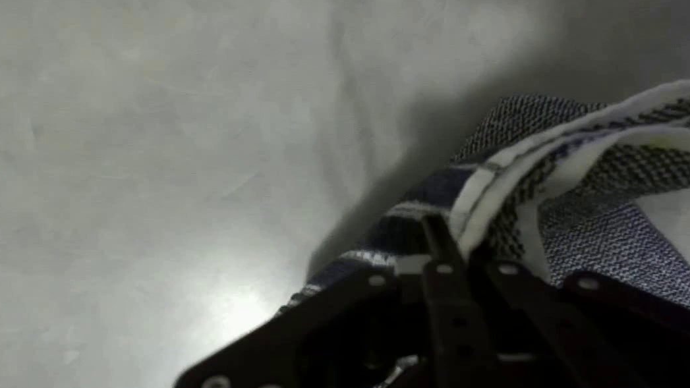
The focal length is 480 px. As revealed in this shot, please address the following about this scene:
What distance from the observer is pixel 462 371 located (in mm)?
83

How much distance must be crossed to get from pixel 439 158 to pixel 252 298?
0.155 m

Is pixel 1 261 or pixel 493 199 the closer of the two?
pixel 493 199

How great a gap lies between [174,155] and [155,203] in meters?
0.035

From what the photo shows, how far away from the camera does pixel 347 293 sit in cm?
11.4

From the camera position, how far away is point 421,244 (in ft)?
0.509

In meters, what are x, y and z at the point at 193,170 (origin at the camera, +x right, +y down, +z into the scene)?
(-0.099, -0.016, 0.321)

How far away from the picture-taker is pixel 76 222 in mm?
329

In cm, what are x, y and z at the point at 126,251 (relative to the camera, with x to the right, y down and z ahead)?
(-14.5, 3.9, 32.8)

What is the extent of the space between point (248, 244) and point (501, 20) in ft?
0.726

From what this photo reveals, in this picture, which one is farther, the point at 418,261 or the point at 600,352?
the point at 418,261

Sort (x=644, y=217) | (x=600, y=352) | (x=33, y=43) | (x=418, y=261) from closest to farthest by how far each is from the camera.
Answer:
(x=600, y=352) → (x=418, y=261) → (x=644, y=217) → (x=33, y=43)

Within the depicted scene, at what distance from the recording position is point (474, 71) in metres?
0.311

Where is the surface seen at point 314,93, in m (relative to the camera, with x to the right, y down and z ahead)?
(-0.020, -0.065, 0.315)

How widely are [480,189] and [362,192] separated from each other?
0.165 meters

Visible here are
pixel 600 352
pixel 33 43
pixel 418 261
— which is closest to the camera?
pixel 600 352

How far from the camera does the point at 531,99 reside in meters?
0.306

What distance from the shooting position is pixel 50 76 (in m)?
0.326

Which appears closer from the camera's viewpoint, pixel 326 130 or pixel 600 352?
pixel 600 352

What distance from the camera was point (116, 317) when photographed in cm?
33.1

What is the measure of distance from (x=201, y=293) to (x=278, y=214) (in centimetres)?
7.4

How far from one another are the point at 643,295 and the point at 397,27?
0.793 feet

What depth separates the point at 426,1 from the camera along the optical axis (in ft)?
1.021
